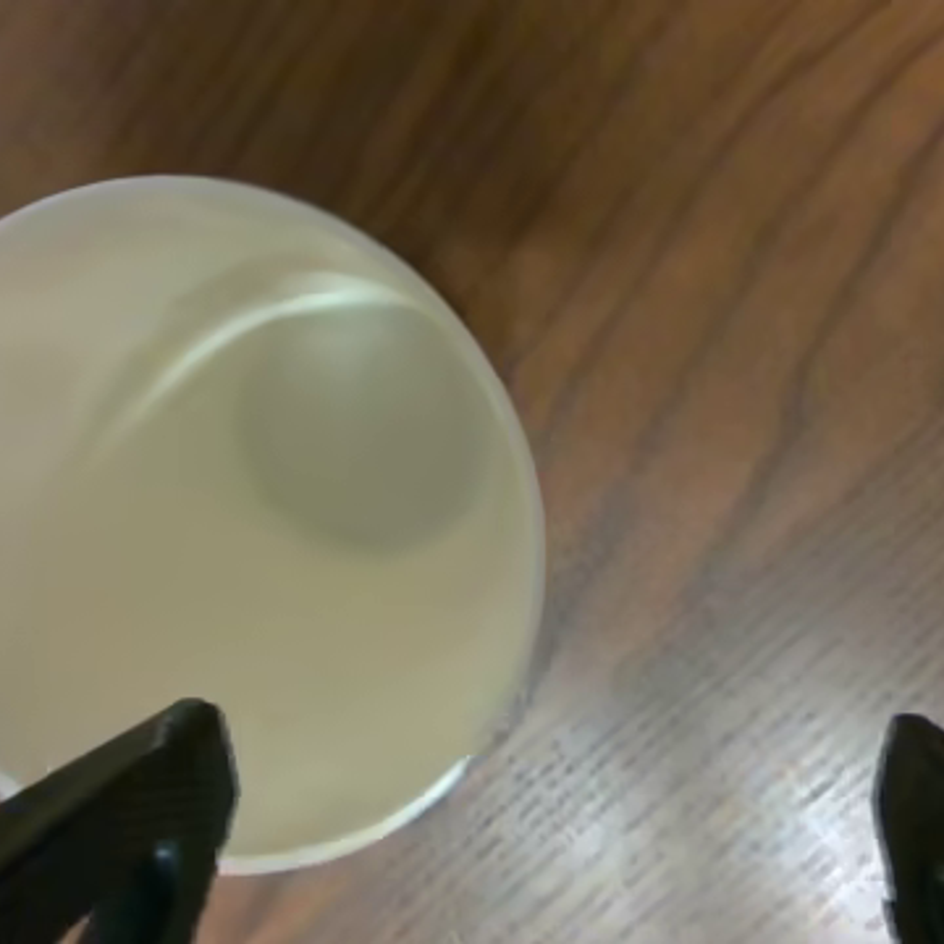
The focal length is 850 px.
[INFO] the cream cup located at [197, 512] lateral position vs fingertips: 7.0 centimeters left.
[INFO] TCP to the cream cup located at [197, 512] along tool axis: 8.0 centimeters.
